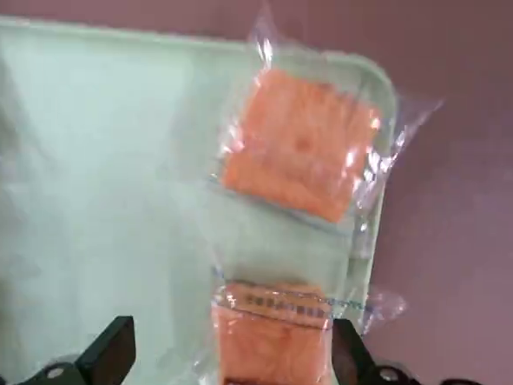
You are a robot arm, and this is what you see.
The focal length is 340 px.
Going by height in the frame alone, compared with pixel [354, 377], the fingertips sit higher.
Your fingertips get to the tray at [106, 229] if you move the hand 9.7 cm left, 2.8 cm up and 8.5 cm forward.
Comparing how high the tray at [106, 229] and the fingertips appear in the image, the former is higher.
